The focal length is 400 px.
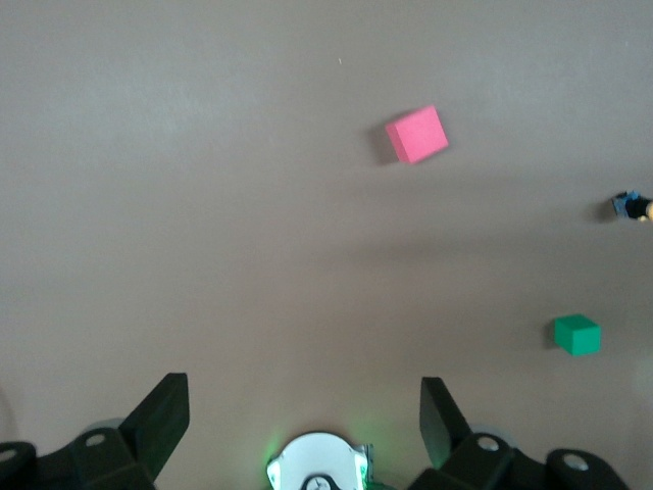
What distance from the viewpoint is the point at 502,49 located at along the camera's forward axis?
57.9 centimetres

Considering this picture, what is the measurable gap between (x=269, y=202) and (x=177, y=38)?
0.26 m

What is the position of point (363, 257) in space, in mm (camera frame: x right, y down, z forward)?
(56, 14, 649)

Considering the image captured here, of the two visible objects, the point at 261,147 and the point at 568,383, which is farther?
the point at 568,383

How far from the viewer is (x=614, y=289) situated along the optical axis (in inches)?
27.72

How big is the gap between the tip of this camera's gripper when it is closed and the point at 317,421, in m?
0.62

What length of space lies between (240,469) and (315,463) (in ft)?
0.52

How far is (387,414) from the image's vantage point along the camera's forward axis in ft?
2.42

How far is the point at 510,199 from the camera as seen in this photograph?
642 mm

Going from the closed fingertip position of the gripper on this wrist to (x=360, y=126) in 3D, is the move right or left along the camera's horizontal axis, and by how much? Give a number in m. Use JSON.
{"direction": "right", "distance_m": 0.057}

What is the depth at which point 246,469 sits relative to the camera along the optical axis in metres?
0.74

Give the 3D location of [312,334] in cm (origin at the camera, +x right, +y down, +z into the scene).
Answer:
(-2.9, 14.6, 67.9)

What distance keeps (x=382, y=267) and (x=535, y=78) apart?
1.221 ft

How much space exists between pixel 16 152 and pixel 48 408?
431 mm

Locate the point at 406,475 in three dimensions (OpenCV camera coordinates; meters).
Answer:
(0.152, 0.448, 0.779)

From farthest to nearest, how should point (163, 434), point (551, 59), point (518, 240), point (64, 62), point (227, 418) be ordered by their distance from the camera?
1. point (227, 418)
2. point (518, 240)
3. point (551, 59)
4. point (64, 62)
5. point (163, 434)

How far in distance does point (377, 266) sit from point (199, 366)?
0.35m

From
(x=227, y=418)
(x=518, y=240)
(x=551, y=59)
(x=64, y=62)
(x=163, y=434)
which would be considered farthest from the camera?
(x=227, y=418)

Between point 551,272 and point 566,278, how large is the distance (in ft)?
0.11

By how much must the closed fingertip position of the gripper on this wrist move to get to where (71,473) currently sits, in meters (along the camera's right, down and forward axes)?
(-0.053, -0.007, -0.068)

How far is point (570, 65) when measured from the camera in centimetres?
59.3

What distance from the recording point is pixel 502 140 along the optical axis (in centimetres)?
61.5

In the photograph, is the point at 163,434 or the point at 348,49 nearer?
the point at 163,434

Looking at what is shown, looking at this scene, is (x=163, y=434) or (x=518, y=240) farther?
(x=518, y=240)

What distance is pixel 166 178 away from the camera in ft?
1.94

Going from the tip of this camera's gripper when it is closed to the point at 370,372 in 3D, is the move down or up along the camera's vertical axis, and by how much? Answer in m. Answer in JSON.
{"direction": "down", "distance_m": 0.158}

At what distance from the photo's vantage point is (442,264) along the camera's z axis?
2.178 ft
